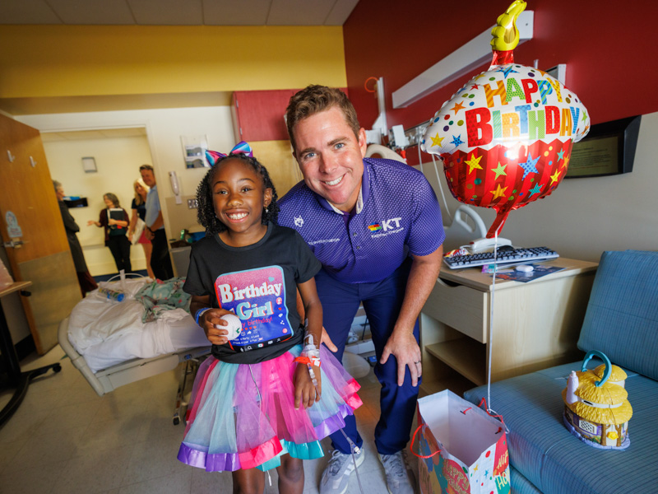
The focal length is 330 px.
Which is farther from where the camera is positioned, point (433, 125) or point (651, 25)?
point (651, 25)

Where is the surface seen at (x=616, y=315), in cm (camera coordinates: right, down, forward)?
(91, 22, 104)

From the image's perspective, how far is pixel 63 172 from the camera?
222 inches

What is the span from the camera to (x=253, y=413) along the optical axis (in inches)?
35.8

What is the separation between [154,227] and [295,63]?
2.38 m

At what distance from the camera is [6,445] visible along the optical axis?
5.54 ft

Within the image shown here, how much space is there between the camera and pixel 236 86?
3207mm

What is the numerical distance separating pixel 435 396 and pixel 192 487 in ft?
3.40

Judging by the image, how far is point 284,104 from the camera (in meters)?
3.37

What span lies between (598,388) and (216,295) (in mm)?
1024

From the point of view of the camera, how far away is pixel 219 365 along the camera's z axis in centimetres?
99

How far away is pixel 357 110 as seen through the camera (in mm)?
3279

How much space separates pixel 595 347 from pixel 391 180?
2.87 feet

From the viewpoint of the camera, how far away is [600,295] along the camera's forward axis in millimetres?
1091

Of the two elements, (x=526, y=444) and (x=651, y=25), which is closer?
(x=526, y=444)

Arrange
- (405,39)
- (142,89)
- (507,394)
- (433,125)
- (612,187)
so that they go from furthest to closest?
(142,89) > (405,39) > (612,187) > (507,394) > (433,125)

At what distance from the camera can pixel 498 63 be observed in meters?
0.87

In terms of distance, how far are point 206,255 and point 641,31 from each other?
1.57 meters

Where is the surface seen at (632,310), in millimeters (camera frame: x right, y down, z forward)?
(927, 195, 1002)

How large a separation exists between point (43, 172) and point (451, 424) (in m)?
4.08

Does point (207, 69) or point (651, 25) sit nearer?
point (651, 25)

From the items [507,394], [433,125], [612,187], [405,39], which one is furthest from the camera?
[405,39]

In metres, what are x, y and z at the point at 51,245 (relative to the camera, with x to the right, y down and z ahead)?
(-2.64, -0.01, 3.11)
